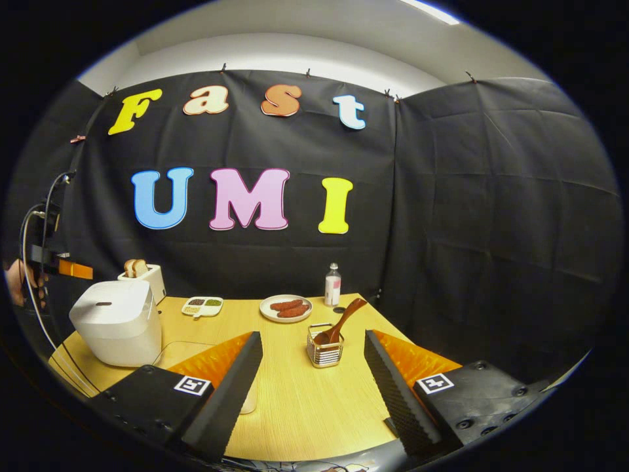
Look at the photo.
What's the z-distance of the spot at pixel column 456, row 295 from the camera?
Roughly 765 millimeters.

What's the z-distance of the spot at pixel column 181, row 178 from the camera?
Roughly 802 millimeters.

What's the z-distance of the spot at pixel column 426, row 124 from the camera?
Roughly 926 millimeters.

